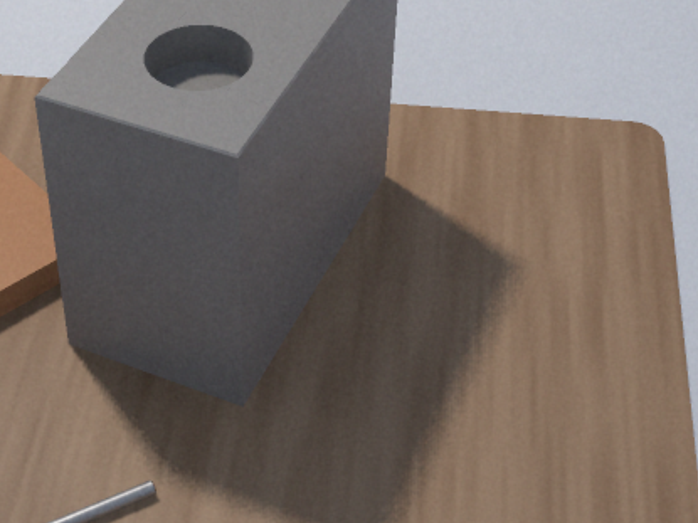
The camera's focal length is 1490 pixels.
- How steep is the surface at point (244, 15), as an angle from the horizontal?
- approximately 0°
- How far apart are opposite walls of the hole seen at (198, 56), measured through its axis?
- approximately 0.9 inches
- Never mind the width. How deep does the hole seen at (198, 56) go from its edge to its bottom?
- approximately 0.4 inches
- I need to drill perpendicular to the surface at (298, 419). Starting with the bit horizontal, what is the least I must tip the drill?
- approximately 90°
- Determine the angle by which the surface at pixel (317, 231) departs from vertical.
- approximately 0°
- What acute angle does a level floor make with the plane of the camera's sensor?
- approximately 46°
